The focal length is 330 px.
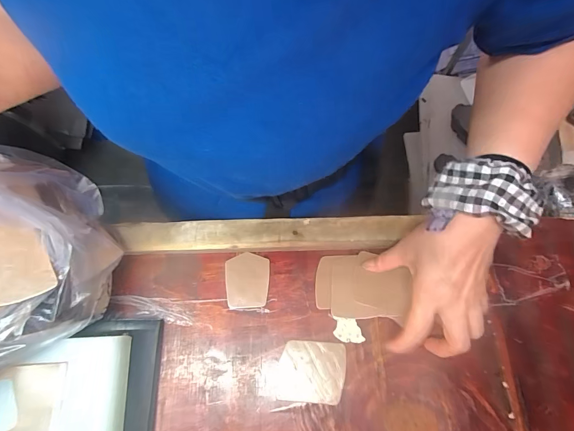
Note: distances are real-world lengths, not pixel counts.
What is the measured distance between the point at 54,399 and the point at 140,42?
12.06 inches

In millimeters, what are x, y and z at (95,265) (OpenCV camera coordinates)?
(-185, 48, 317)

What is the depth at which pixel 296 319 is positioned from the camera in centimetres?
35.6

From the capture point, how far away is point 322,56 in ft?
0.58

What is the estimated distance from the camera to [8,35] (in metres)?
0.28

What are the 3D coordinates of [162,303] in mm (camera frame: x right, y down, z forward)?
(-138, 98, 364)

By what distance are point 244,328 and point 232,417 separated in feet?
0.28

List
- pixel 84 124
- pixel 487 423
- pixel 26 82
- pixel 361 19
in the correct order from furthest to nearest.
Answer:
pixel 84 124 > pixel 487 423 > pixel 26 82 > pixel 361 19

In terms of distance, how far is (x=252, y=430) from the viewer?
0.32m

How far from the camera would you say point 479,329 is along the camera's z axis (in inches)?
12.19

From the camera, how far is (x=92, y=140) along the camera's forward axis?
133.9 centimetres

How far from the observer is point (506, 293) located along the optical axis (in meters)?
0.36

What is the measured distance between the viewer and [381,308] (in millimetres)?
340

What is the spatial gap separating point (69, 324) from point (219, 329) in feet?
0.46

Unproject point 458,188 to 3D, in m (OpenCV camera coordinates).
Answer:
(0.142, -0.022, 0.274)

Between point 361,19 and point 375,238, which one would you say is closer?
point 361,19

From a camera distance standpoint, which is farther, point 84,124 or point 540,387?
point 84,124

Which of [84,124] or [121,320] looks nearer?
[121,320]

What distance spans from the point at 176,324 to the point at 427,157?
3.368 ft

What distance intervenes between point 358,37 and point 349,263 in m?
0.25

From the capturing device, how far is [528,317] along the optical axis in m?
0.35

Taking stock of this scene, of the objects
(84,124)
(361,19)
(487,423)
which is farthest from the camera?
(84,124)

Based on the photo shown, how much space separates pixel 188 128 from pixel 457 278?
0.25m
